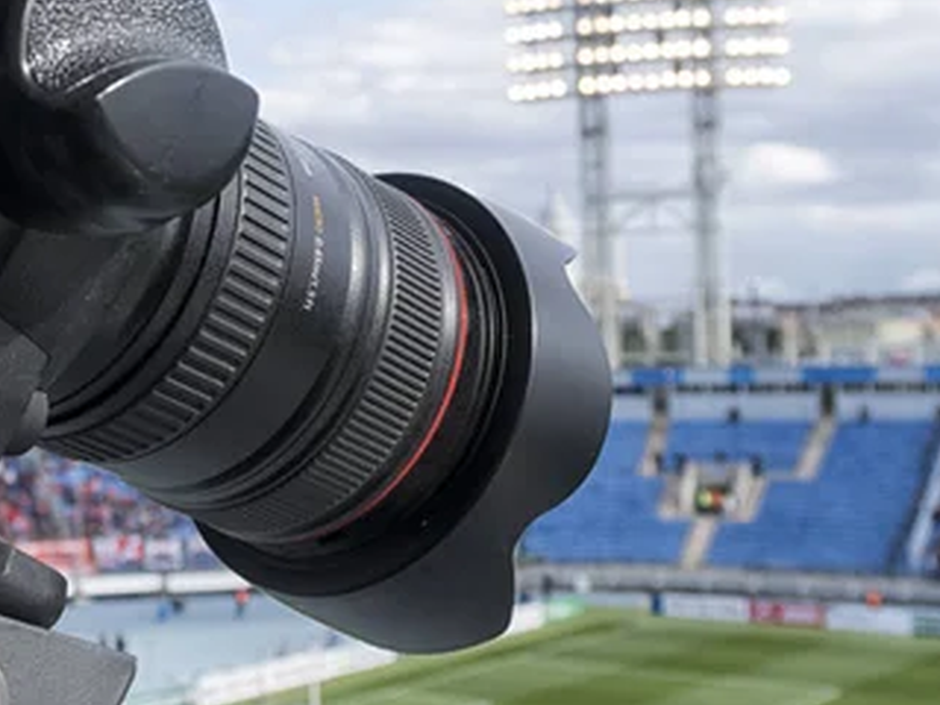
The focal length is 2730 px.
### Estimate how far the telephoto lens at [353, 392] lies from the red ring on lens at [445, 398] in the physical scene.
3.2 cm

### Checking: how far is the lens focus ring at [383, 392] from my camera right now?
64.7 cm

### I want to know how far the red ring on lens at [445, 398] is from the camera.
66.1 cm

### Estimate depth: the telephoto lens at [353, 392].
63.9 cm

